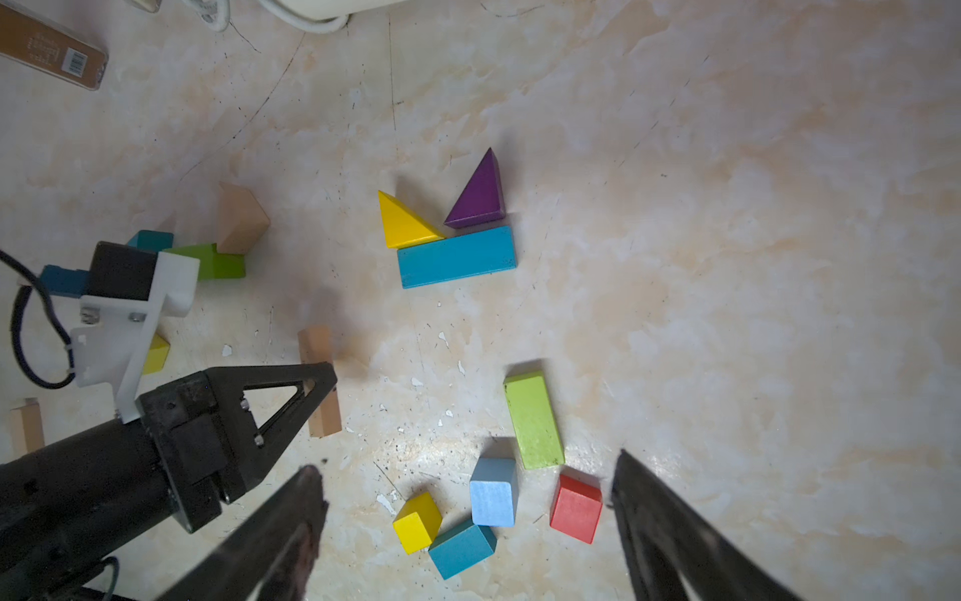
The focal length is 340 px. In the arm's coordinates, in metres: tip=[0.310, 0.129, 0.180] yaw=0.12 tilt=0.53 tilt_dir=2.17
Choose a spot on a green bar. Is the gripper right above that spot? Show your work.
Green bar: at (525, 389)
Going straight down, the gripper lands at: (529, 364)
Gap right in the image ≈ -0.002 m
Gap up in the image ≈ -0.014 m
Image right, in the arm's axes = (cos(yaw), sin(yaw)) = (cos(0.12), sin(0.12)) = (0.993, 0.120)
Image up, in the arm's axes = (-sin(yaw), cos(yaw)) = (-0.120, 0.993)
Move = gap right · image right + gap up · image up = -0.002 · (0.993, 0.120) + (-0.014) · (-0.120, 0.993) = (0.000, -0.014) m
Goal = tip + move = (0.310, 0.129) + (0.000, -0.014) = (0.310, 0.115) m
Distance to move = √(0.000² + (-0.014)²) = 0.014 m
Lined up (within 0.02 m)? 0.014 < 0.02, so yes
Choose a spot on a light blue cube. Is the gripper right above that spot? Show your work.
Light blue cube: at (495, 472)
Going straight down, the gripper lands at: (529, 364)
Gap right in the image ≈ -0.023 m
Gap up in the image ≈ -0.072 m
Image right, in the arm's axes = (cos(yaw), sin(yaw)) = (cos(0.12), sin(0.12)) = (0.993, 0.120)
Image up, in the arm's axes = (-sin(yaw), cos(yaw)) = (-0.120, 0.993)
Move = gap right · image right + gap up · image up = -0.023 · (0.993, 0.120) + (-0.072) · (-0.120, 0.993) = (-0.014, -0.074) m
Goal = tip + move = (0.310, 0.129) + (-0.014, -0.074) = (0.296, 0.055) m
Distance to move = √((-0.014)² + (-0.074)²) = 0.075 m
Lined up (within 0.02 m)? 0.075 ≥ 0.02, so no
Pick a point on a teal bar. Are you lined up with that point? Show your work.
Teal bar: at (478, 253)
Going straight down, the gripper lands at: (529, 364)
Gap right in the image ≈ -0.037 m
Gap up in the image ≈ 0.078 m
Image right, in the arm's axes = (cos(yaw), sin(yaw)) = (cos(0.12), sin(0.12)) = (0.993, 0.120)
Image up, in the arm's axes = (-sin(yaw), cos(yaw)) = (-0.120, 0.993)
Move = gap right · image right + gap up · image up = -0.037 · (0.993, 0.120) + 0.078 · (-0.120, 0.993) = (-0.046, 0.073) m
Goal = tip + move = (0.310, 0.129) + (-0.046, 0.073) = (0.264, 0.202) m
Distance to move = √((-0.046)² + 0.073²) = 0.086 m
Lined up (within 0.02 m)? 0.086 ≥ 0.02, so no
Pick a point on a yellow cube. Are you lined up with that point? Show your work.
Yellow cube: at (418, 518)
Going straight down, the gripper lands at: (529, 364)
Gap right in the image ≈ -0.082 m
Gap up in the image ≈ -0.111 m
Image right, in the arm's axes = (cos(yaw), sin(yaw)) = (cos(0.12), sin(0.12)) = (0.993, 0.120)
Image up, in the arm's axes = (-sin(yaw), cos(yaw)) = (-0.120, 0.993)
Move = gap right · image right + gap up · image up = -0.082 · (0.993, 0.120) + (-0.111) · (-0.120, 0.993) = (-0.068, -0.120) m
Goal = tip + move = (0.310, 0.129) + (-0.068, -0.120) = (0.242, 0.009) m
Distance to move = √((-0.068)² + (-0.120)²) = 0.138 m
Lined up (within 0.02 m)? 0.138 ≥ 0.02, so no
